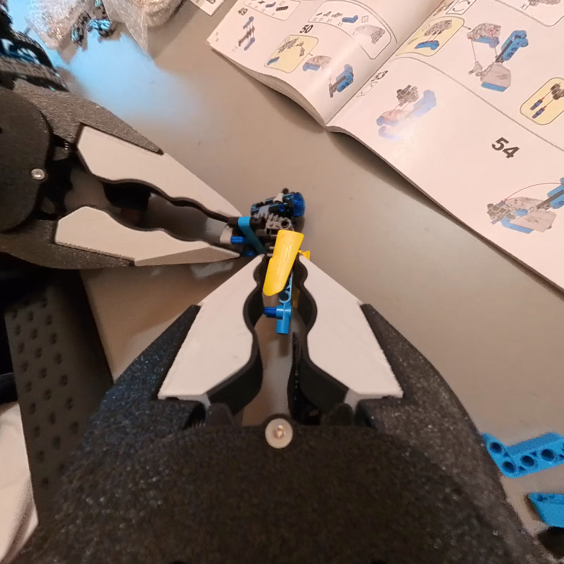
From the look of it, the yellow curved panel at (282, 259) is 128 millimetres from the camera.
From the look of it, the blue beam at (283, 314) is 134 millimetres from the camera.
From the look of it, pixel (517, 468) is 105 millimetres from the camera.
From the look of it, pixel (15, 12) is 478 millimetres from the camera.
From the look of it, pixel (373, 277) is 150 millimetres from the camera.
